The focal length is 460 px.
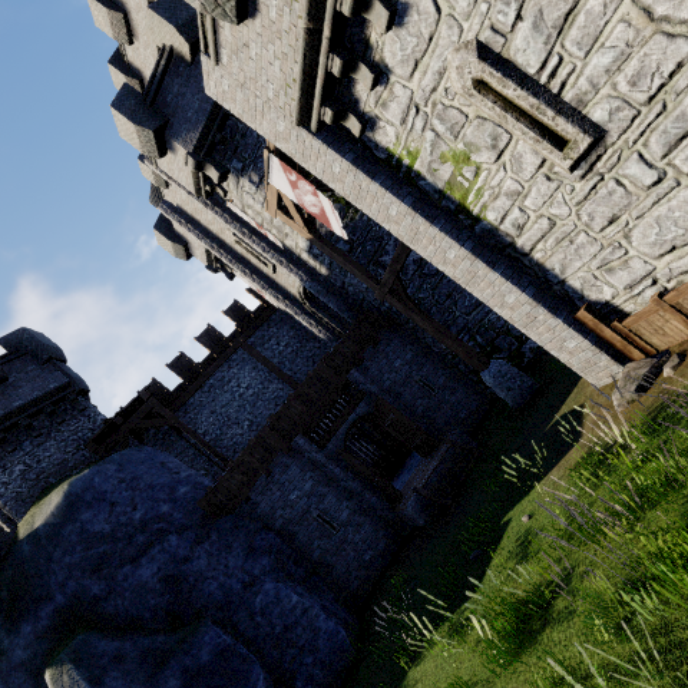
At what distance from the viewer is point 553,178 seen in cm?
763

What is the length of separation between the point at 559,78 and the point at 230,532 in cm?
1307

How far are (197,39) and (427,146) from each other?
11801 millimetres

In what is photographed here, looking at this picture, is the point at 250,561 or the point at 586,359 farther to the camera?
the point at 250,561

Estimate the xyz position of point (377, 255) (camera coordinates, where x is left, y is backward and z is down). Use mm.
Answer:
(-1203, -16558, -3062)

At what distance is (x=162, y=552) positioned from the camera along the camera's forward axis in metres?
12.6

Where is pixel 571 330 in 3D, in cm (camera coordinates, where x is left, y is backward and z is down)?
(-443, -894, -24)

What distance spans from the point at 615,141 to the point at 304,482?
1192cm

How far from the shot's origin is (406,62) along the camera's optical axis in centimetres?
789

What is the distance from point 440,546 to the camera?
36.0ft

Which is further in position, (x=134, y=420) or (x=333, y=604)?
(x=134, y=420)

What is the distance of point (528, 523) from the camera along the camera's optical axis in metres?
8.01

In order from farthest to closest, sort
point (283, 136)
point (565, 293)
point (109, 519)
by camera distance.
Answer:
point (109, 519) → point (283, 136) → point (565, 293)

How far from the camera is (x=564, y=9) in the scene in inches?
239

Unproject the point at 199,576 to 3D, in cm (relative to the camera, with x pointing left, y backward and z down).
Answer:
(394, -1213, 639)

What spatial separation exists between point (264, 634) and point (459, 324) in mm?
11245

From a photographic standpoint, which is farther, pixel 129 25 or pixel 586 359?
pixel 129 25

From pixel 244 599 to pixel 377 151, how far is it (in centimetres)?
1135

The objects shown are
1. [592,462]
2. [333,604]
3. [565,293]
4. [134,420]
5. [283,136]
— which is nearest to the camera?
[592,462]

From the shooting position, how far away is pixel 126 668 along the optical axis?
33.2 feet

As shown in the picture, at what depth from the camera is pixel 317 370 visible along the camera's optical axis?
16.2 m

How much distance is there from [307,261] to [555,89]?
41.1 feet

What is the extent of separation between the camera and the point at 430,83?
7.87m
